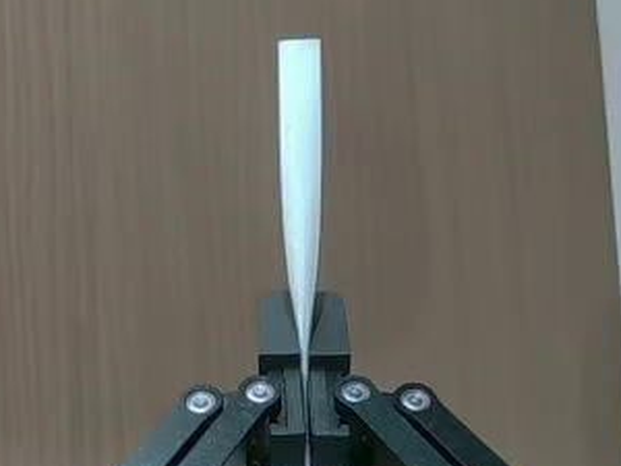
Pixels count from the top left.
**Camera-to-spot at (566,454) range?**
About 66.8cm.

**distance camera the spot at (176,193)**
Close to 36.2cm.

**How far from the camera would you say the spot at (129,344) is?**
Roughly 34.6cm.

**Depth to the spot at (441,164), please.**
Its depth is about 52.5cm.

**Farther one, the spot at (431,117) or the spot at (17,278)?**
My answer is the spot at (431,117).

